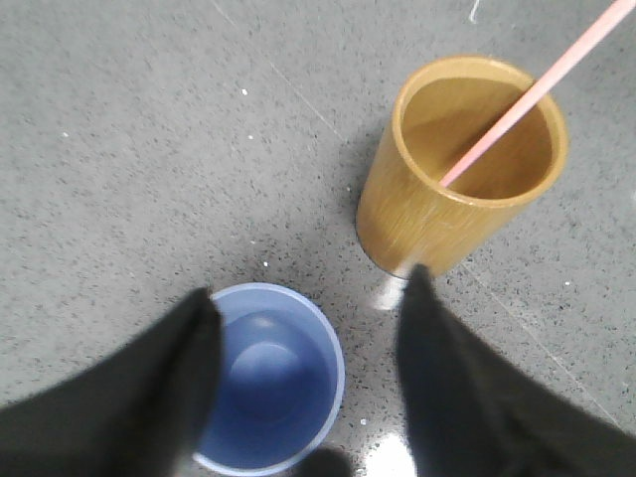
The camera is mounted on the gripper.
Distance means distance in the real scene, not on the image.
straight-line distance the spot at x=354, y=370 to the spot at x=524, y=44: 30.4 centimetres.
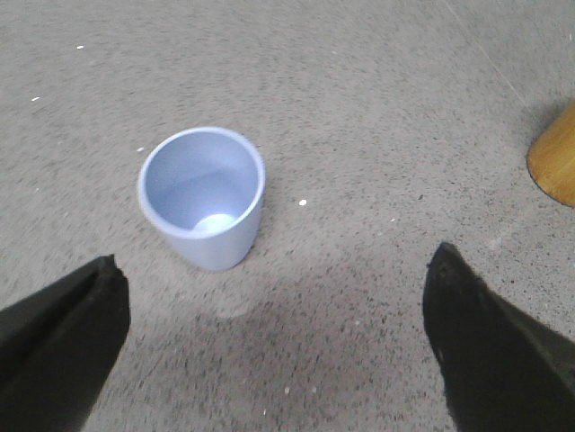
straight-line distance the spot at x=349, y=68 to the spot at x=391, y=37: 7.0 centimetres.
